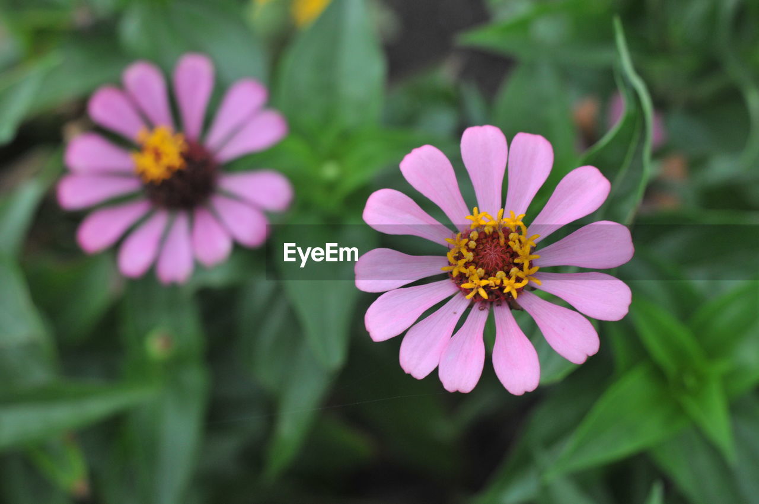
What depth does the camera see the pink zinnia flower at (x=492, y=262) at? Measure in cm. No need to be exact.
about 19 centimetres
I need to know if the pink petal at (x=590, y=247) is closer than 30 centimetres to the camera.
yes
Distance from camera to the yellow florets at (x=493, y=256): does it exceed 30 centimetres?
no
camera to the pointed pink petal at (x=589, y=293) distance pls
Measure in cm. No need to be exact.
about 19 centimetres
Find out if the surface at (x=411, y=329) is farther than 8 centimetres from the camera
yes
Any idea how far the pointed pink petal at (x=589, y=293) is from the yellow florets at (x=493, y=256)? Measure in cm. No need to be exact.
about 2 centimetres
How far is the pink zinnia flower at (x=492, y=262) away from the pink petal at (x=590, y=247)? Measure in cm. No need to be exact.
about 2 centimetres
